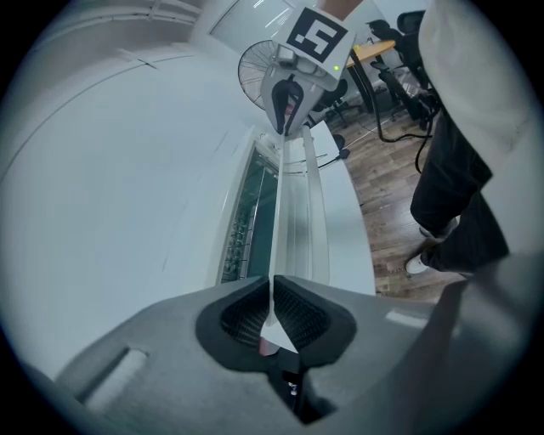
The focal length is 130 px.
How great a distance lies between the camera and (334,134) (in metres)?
1.52

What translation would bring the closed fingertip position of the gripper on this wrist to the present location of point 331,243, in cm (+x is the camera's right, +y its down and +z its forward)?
(14.9, 2.3, 20.3)

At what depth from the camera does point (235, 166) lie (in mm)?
230

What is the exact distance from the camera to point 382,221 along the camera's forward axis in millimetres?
814

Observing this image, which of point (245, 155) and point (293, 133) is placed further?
point (245, 155)

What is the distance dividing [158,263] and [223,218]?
491 millimetres

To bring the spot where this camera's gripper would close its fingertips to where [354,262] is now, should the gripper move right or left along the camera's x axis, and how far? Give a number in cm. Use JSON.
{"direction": "right", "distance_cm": 18.1}

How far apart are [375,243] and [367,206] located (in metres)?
0.33

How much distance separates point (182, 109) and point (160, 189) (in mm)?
674

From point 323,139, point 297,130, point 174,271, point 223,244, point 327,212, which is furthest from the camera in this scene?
point 323,139

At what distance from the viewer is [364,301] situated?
0.05 m

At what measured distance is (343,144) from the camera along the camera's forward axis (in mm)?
1367

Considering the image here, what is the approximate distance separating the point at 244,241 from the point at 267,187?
21.1 centimetres

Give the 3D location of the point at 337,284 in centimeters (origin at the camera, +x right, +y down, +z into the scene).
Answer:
(15.5, 16.4, 25.7)

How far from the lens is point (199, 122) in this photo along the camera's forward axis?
29.02 inches

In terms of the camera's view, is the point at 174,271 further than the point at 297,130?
Yes

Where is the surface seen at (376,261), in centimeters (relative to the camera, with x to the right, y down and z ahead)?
(77.2, 34.5, 74.8)

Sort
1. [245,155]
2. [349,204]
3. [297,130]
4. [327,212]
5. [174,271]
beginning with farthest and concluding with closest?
[174,271] > [327,212] > [349,204] > [245,155] > [297,130]

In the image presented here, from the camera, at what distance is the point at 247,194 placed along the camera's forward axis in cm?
46.3

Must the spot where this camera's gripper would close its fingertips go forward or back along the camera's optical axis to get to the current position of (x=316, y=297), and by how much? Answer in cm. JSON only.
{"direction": "back", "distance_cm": 4.3}

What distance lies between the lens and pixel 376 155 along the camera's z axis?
3.314 ft

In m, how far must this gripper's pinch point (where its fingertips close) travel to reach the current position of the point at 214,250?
0.09

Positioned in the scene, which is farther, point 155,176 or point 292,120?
point 155,176

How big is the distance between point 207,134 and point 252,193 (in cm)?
69.2

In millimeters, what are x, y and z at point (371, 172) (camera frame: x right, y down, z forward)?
(956, -402, 1001)

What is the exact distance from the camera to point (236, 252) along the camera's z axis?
43.3cm

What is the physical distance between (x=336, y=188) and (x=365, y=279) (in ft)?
0.87
